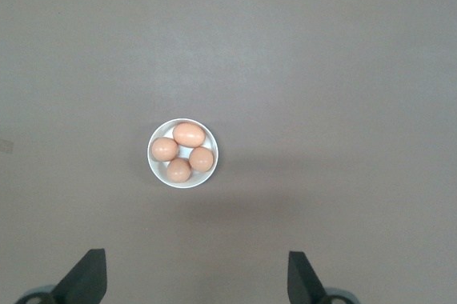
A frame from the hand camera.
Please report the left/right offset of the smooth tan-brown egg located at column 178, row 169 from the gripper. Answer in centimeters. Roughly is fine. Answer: left: 6 centimeters
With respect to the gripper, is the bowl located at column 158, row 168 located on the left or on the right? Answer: left
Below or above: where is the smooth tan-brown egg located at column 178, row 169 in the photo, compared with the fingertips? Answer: above
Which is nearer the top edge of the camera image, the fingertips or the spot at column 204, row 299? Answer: the fingertips
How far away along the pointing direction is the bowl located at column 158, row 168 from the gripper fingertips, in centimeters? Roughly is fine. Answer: 38 centimeters
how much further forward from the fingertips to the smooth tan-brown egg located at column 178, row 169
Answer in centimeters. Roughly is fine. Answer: 36 centimeters
